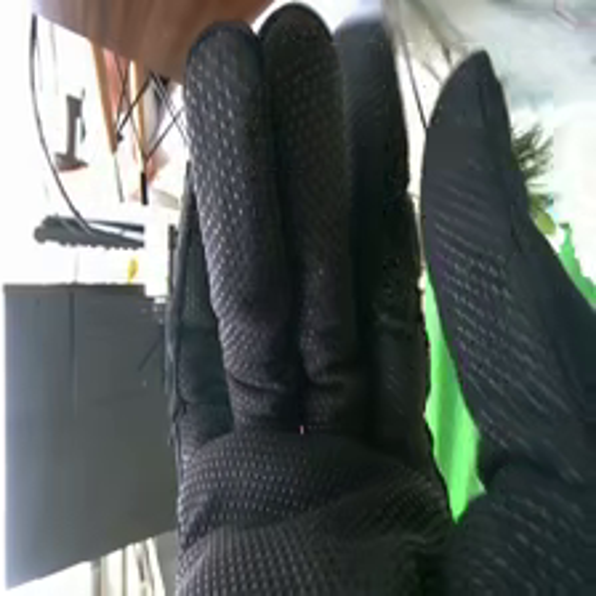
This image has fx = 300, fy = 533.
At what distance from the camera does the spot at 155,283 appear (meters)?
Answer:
0.639 meters
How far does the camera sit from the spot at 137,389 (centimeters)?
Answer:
71.2 centimeters
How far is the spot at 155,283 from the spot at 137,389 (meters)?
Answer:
0.178 meters
